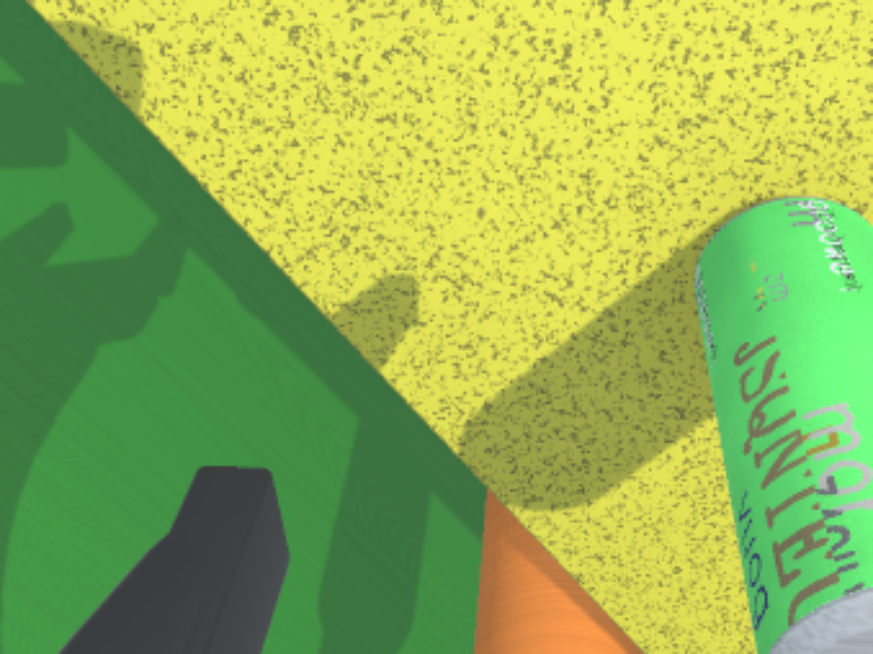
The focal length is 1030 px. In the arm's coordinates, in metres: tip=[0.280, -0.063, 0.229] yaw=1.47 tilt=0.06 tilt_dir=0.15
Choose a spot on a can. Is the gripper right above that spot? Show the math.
Can: at (825, 459)
Going straight down, the gripper lands at: (571, 14)
Error right in the image ≈ 0.050 m
Error up in the image ≈ -0.052 m
Image right, in the arm's axes = (cos(yaw), sin(yaw)) = (cos(1.47), sin(1.47)) = (0.101, 0.995)
Image up, in the arm's axes = (-sin(yaw), cos(yaw)) = (-0.995, 0.101)
Move = error right * image right + error up * image up = 0.050 * (0.101, 0.995) + (-0.052) * (-0.995, 0.101) = (0.057, 0.044) m
New position = tip + move = (0.280, -0.063) + (0.057, 0.044) = (0.337, -0.019) m
Length of the move = sqrt(0.057^2 + 0.044^2) = 0.072 m
Lined up (within 0.02 m)? 0.072 >= 0.02, so no
